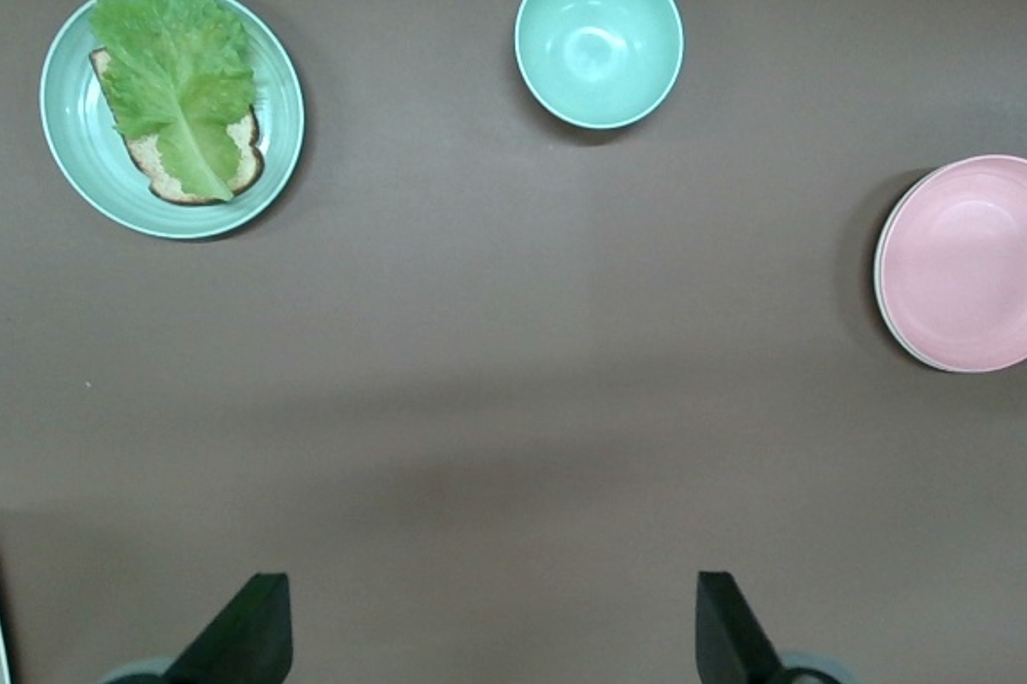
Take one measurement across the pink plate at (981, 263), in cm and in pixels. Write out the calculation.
Actual size ≈ 19.7 cm
Opposite edges: (981, 157), (981, 372)
Size in pixels = 372 − 157 = 215 px
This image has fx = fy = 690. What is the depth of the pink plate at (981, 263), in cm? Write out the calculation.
Distance from the camera = focal length × actual size ÷ size in pixels = 690 × 19.7 ÷ 215 = 63.2 cm
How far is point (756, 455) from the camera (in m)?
0.650
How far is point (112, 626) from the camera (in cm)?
61.5
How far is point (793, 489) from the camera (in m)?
0.658
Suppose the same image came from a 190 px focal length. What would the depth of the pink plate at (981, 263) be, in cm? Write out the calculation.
Distance from the camera = focal length × actual size ÷ size in pixels = 190 × 19.7 ÷ 215 = 17.4 cm
